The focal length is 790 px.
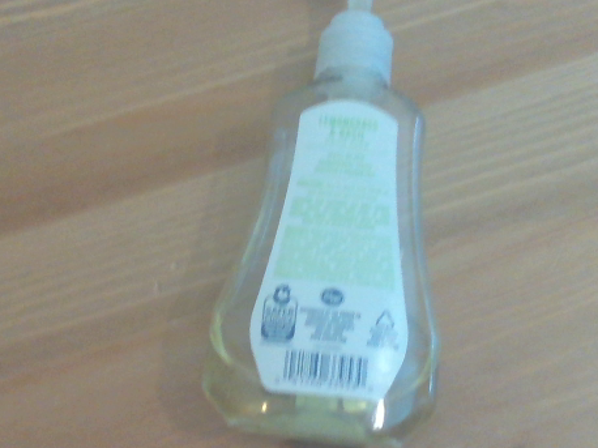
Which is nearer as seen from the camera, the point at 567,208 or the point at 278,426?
the point at 278,426

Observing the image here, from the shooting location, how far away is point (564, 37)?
1.033 ft

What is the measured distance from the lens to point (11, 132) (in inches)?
11.69

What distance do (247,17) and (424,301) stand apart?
0.136 metres

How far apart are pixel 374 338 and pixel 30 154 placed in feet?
0.482

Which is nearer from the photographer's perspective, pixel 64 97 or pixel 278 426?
pixel 278 426

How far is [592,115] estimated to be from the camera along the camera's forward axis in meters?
0.304

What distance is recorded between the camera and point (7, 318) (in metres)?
0.274

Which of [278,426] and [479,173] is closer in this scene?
[278,426]

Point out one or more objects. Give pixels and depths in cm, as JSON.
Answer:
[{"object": "sanitizer", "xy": [333, 269], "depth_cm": 24.9}]

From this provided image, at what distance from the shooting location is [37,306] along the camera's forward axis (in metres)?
0.276

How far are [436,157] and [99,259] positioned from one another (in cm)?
12.9

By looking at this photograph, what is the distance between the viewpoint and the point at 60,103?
301mm

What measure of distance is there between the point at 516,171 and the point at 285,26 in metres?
0.105

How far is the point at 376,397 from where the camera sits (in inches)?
9.36

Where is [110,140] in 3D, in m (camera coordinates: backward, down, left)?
(-0.297, -0.031, 0.071)

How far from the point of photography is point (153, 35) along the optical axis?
312 millimetres

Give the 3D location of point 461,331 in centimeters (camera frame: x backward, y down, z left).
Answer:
(-27.6, 3.7, -5.7)
